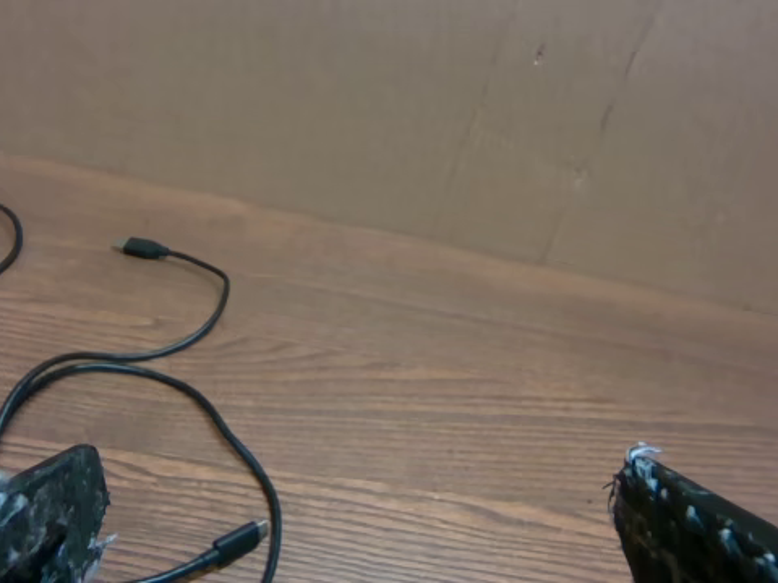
Given the gripper's current pointing direction, how far ahead of the fingertips is the small plug located at (141,248)?
(A) 349 millimetres
(B) 211 millimetres
(A)
need to line the fingers up with the small plug located at (141,248), which way, left or right?
(A) left
(B) right
(A)
